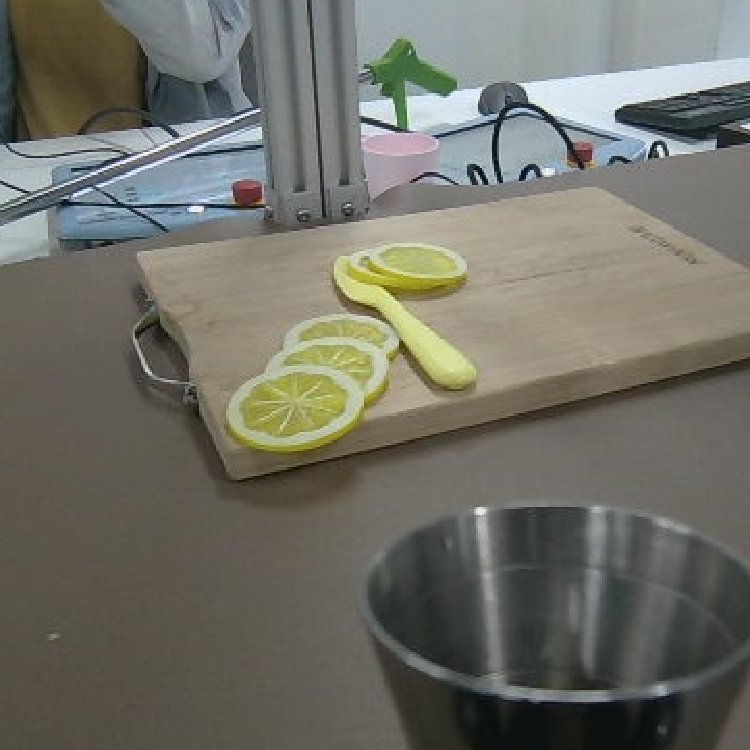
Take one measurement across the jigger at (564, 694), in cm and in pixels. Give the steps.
Real size ~ 3.8 cm
Edges: (391, 694), (736, 694)
Size in pixels = 736 - 391 = 345 px
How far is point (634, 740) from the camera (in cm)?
9.7
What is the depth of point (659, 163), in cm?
81.2
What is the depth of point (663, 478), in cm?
41.7
